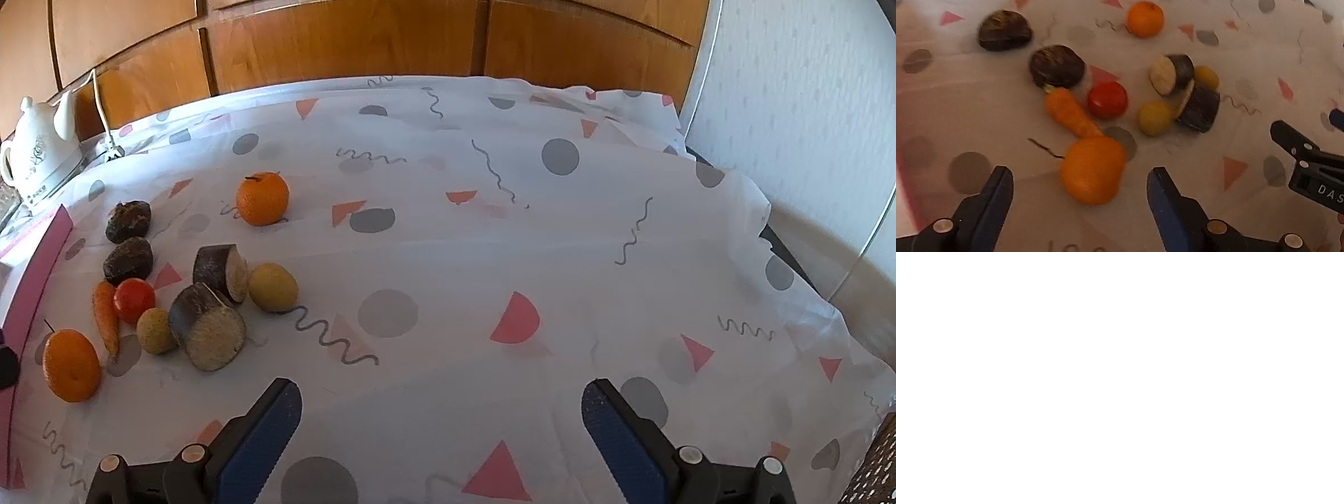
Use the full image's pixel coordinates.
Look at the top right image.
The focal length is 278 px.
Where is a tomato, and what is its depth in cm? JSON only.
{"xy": [1107, 99], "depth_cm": 19.4}
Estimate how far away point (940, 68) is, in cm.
21.1
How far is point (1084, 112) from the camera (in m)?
0.206
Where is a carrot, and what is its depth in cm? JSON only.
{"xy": [1071, 112], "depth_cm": 18.8}
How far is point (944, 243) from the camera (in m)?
0.064
